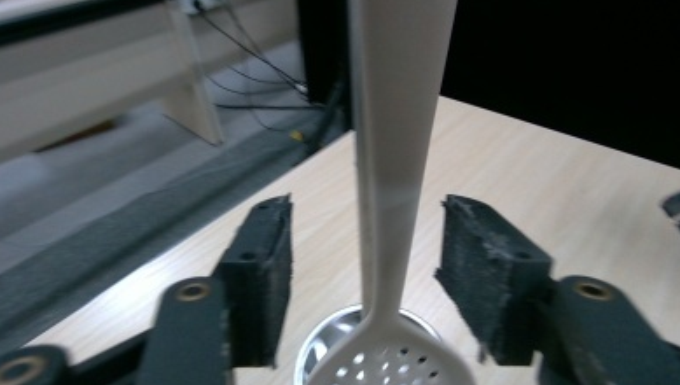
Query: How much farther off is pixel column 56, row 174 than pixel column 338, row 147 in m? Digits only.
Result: 1.04
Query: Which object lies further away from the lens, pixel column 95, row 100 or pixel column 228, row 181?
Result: pixel column 228, row 181
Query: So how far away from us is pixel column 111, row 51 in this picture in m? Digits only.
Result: 1.29
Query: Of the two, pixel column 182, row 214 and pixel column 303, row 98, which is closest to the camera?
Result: pixel column 182, row 214
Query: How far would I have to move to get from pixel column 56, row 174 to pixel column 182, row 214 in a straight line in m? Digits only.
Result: 0.72
